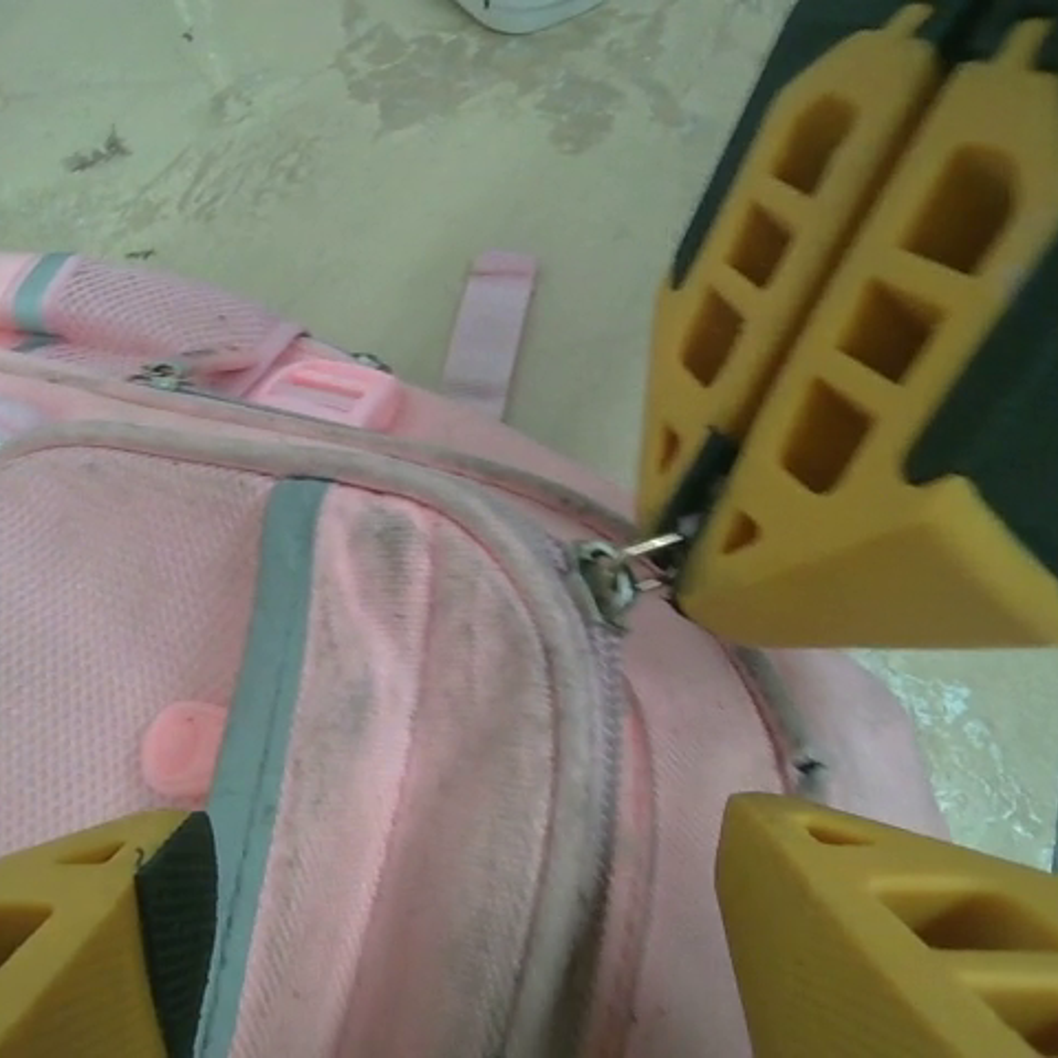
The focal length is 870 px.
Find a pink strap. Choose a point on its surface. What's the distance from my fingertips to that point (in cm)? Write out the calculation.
Where the fingertips would meet: at (466, 849), depth ≈ 9.3 cm
Pink strap: at (483, 353), depth ≈ 33.7 cm
Forward = object depth − fingertip depth = 33.7 − 9.3 = 24.4 cm
Right of the fingertips ≈ 1.2 cm
Down from the fingertips ≈ -10.3 cm
Total distance = √(forward² + right² + down²) = √(24.4² + 1.2² + (-10.3)²) = 26.5 cm
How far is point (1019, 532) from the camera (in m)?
0.072
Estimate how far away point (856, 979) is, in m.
0.063
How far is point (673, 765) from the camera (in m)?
0.141
